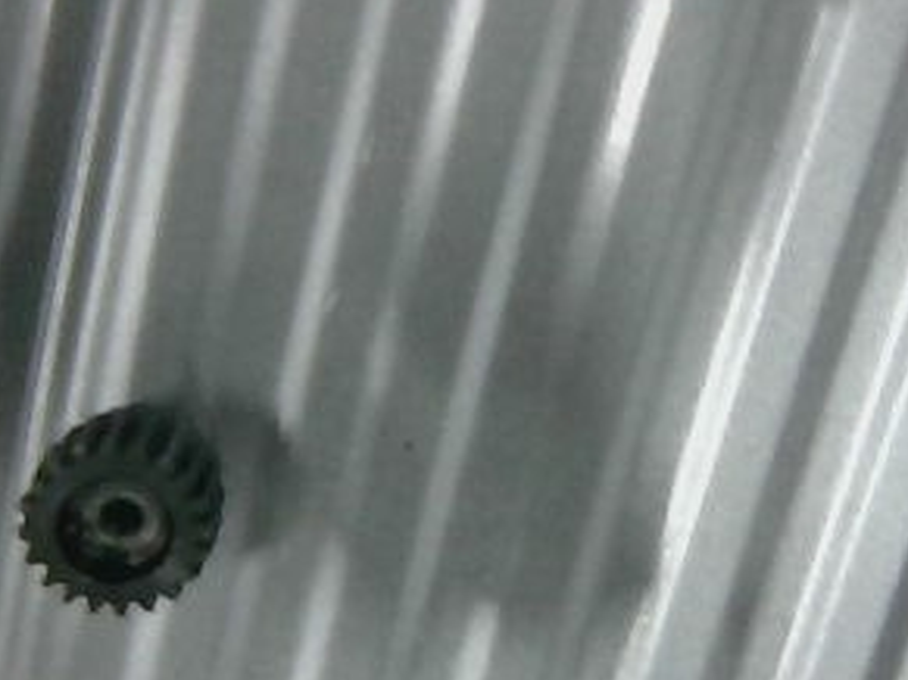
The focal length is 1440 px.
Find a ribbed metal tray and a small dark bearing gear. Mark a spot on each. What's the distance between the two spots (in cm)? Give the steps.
Ribbed metal tray: at (856, 204), depth ≈ 17.0 cm
Small dark bearing gear: at (120, 513), depth ≈ 16.5 cm
Offset in the image plane ≈ 9.2 cm
Depth offset = 17.0 − 16.5 = 0.5 cm
Total distance = √(offset in the image plane² + depth offset²) = √(9.2² + 0.5²) = 9.2 cm
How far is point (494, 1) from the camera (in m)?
0.163
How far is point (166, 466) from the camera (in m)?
0.162
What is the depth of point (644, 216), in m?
0.170
